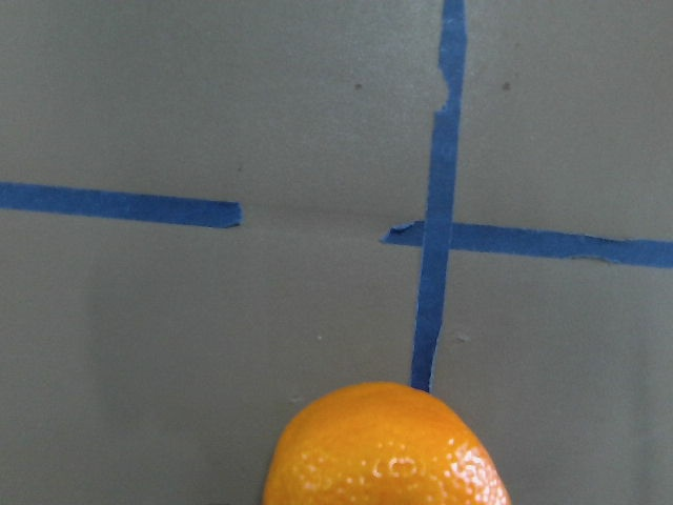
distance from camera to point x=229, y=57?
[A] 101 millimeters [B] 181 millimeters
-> [B] 181 millimeters
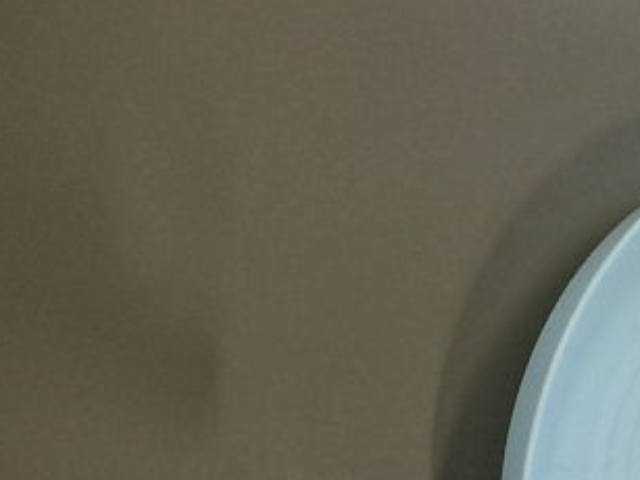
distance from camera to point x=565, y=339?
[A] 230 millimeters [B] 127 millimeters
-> [A] 230 millimeters
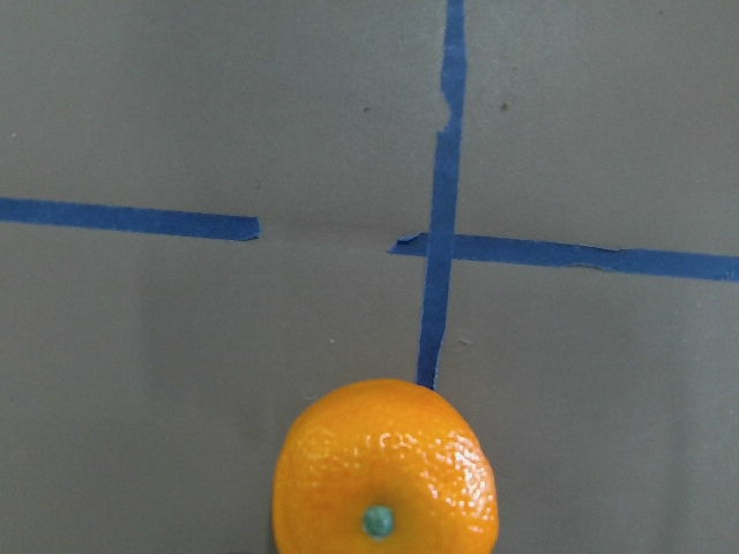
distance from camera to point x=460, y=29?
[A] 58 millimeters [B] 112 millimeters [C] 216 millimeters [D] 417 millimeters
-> [C] 216 millimeters
